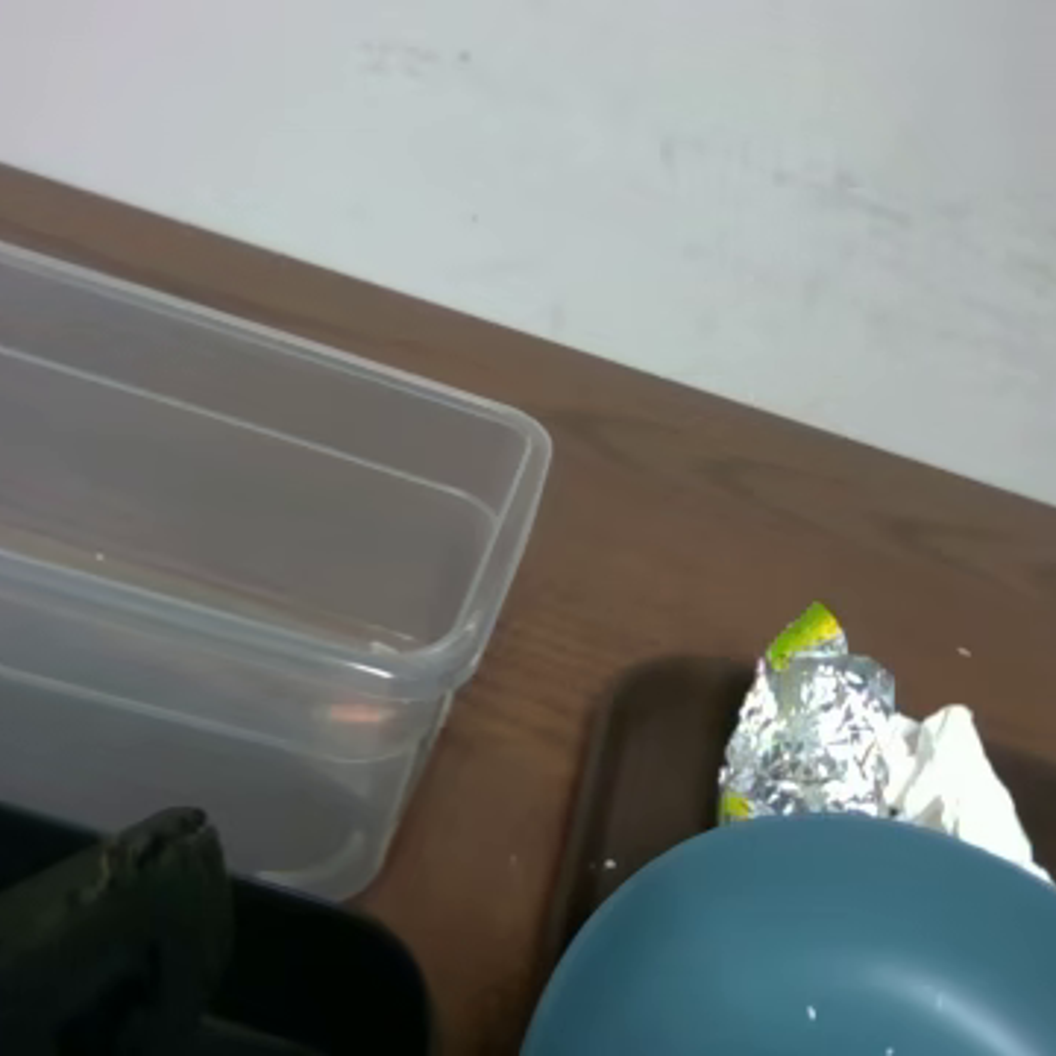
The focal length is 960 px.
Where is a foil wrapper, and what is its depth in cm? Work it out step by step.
Pixel: (814, 746)
Edges: (740, 714), (892, 708)
Apparent size = √((892 − 740)² + (714 − 708)²) = 152 px
Real size ≈ 5.5 cm
Distance from the camera = focal length × real size / apparent size = 960 × 5.5 / 152 = 34.7 cm
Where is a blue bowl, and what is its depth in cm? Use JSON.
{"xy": [831, 934], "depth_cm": 27.5}
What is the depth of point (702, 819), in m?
0.320
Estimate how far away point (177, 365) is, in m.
0.296
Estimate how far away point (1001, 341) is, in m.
0.589
